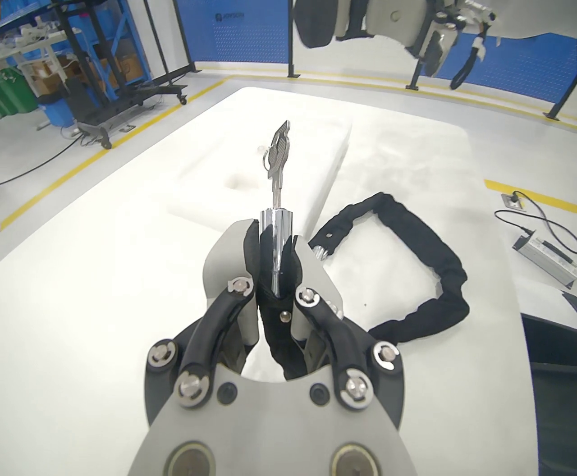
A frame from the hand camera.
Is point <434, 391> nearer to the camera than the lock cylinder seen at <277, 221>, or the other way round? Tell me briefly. Pretty sure it's the lock cylinder seen at <277, 221>.
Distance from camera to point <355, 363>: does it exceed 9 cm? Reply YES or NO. NO
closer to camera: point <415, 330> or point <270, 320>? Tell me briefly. It looks like point <270, 320> is nearer.
